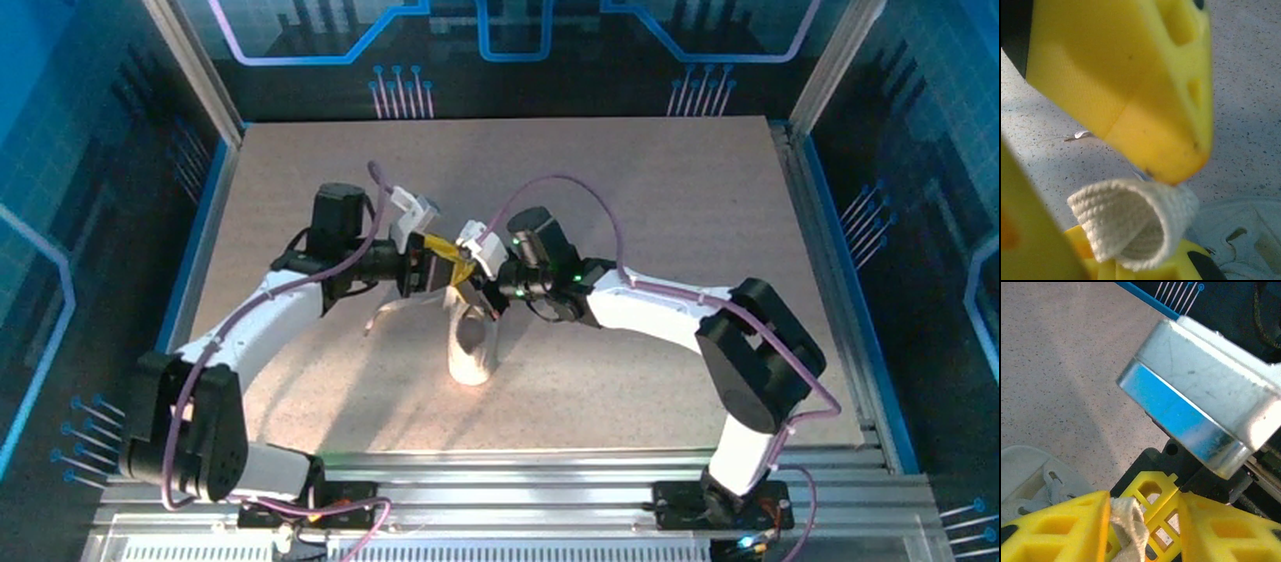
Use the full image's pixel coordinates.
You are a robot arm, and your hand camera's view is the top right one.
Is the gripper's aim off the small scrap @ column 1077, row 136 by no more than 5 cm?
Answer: nope
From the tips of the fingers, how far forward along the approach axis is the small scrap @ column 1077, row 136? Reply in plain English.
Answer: The approach-axis offset between the TCP and the small scrap @ column 1077, row 136 is 19.5 cm.
